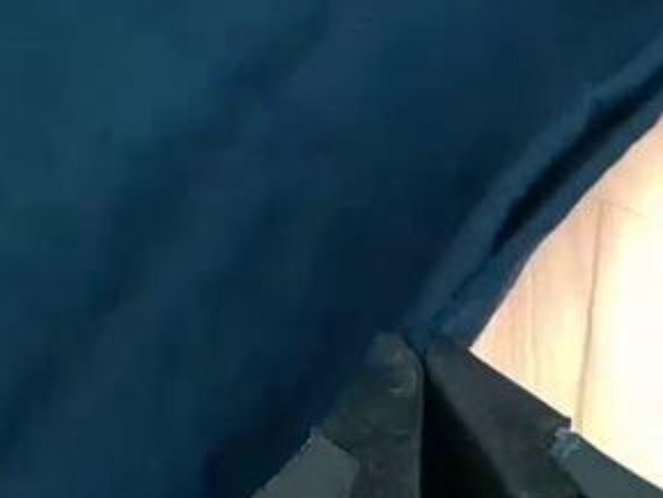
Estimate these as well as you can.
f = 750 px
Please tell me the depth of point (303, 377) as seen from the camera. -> roughly 6.0 in
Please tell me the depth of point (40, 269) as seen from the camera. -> roughly 5.6 in
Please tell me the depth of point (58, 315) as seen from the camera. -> roughly 5.6 in
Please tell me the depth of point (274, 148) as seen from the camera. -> roughly 6.6 in
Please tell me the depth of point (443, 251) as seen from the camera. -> roughly 6.7 in
